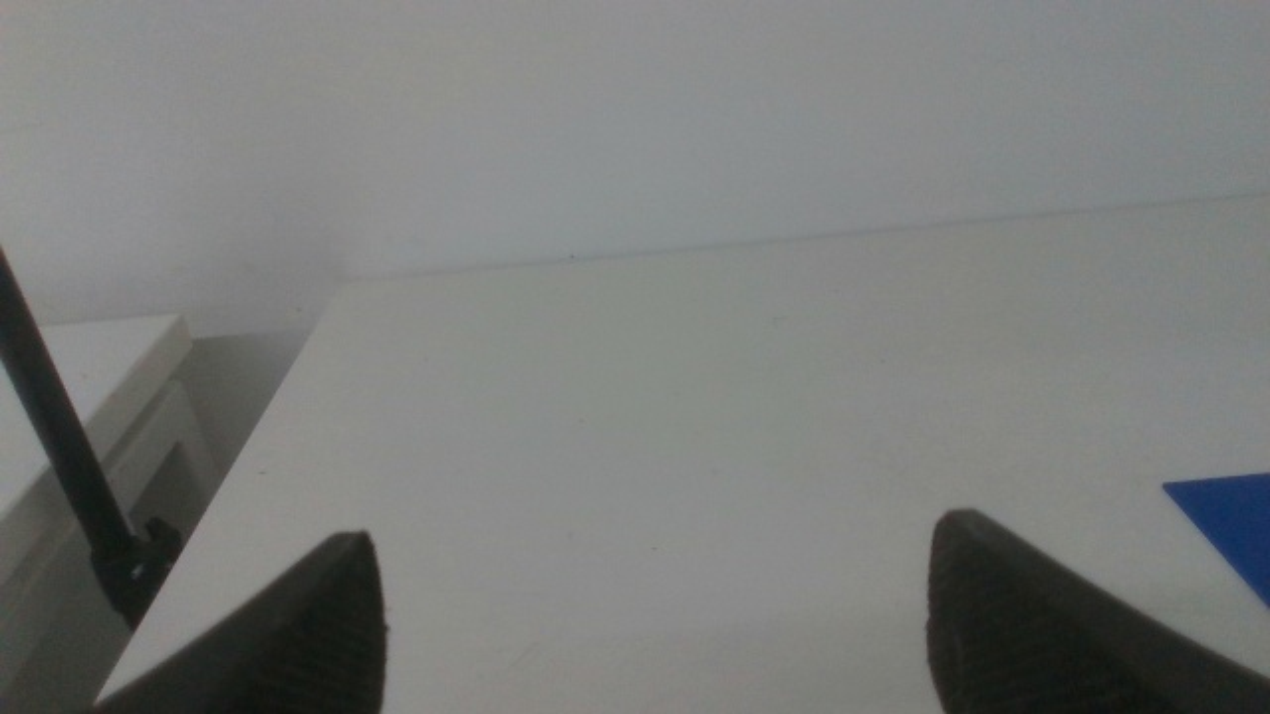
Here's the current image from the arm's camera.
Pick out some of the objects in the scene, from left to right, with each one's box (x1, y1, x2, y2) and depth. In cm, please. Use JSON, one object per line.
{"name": "black metal pole", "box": [0, 248, 133, 559], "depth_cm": 41.6}
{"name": "white cabinet", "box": [0, 315, 220, 712], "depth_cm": 58.5}
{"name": "blue mat", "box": [1163, 474, 1270, 607], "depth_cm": 35.4}

